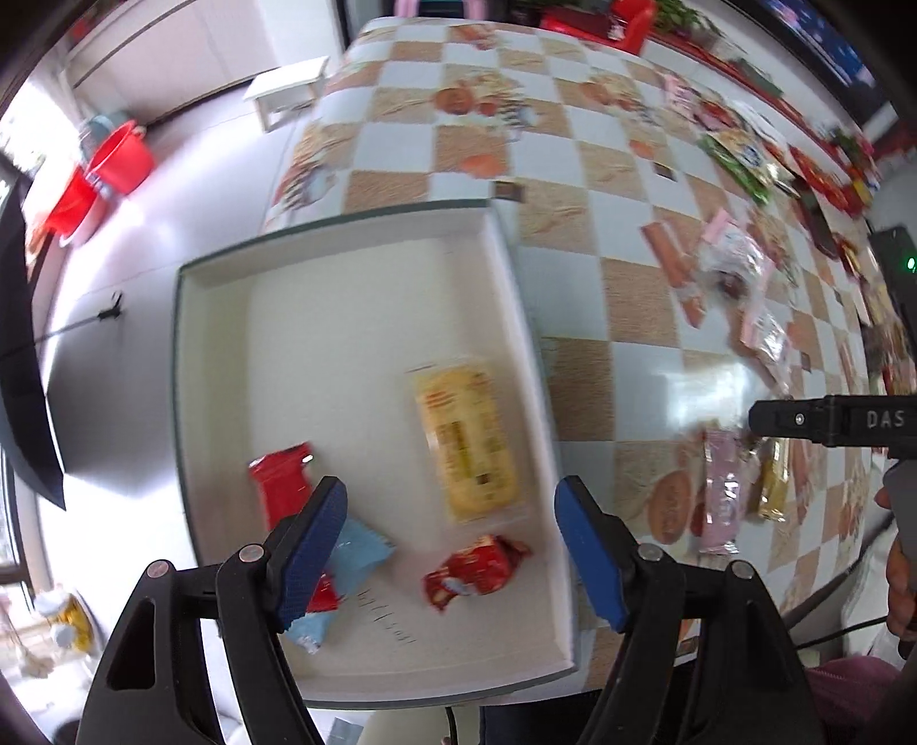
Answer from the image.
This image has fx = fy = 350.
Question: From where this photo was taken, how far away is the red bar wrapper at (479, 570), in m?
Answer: ~0.172 m.

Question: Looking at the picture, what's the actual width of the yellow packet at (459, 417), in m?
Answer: ~0.041 m.

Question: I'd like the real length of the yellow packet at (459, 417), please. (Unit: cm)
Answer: ~8.5 cm.

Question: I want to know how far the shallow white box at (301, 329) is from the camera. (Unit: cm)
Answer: ~20.9 cm.

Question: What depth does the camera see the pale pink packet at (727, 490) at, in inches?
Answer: ~8.3 in.

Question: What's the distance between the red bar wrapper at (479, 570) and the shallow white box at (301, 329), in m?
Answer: ~0.179 m.

